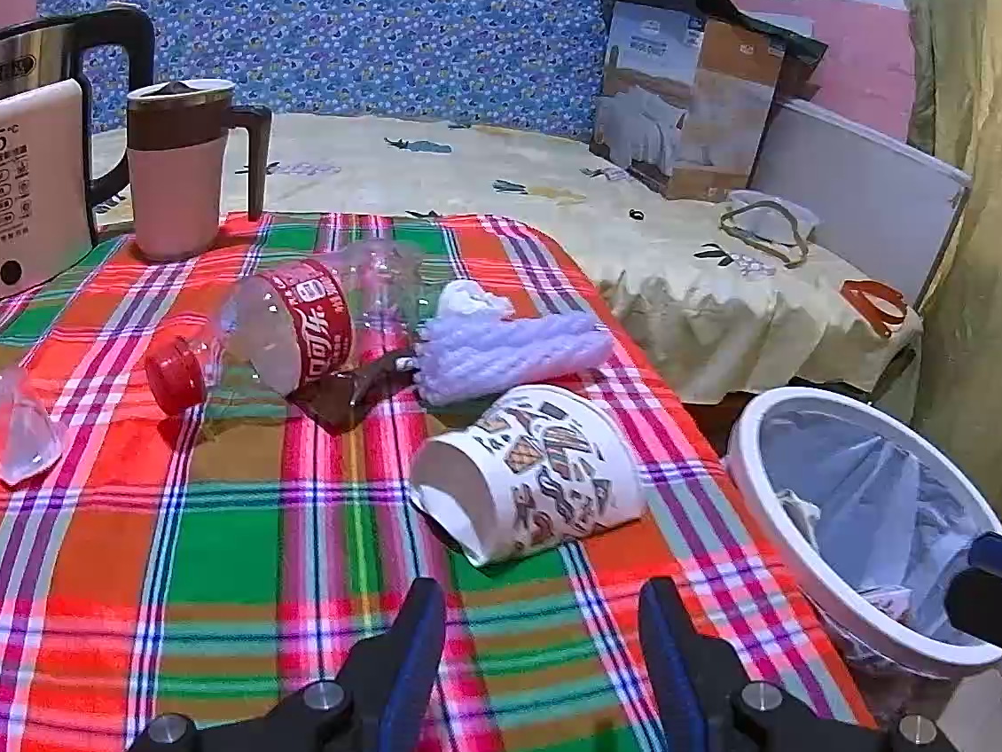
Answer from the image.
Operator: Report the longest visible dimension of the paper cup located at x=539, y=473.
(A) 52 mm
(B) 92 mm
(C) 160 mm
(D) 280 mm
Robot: (B)
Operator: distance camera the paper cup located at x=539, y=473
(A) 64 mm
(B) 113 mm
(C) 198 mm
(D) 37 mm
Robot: (C)
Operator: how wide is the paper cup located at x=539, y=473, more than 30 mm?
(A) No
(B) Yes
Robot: (B)
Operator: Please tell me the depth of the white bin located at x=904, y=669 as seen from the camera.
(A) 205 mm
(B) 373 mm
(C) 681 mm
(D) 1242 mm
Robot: (A)
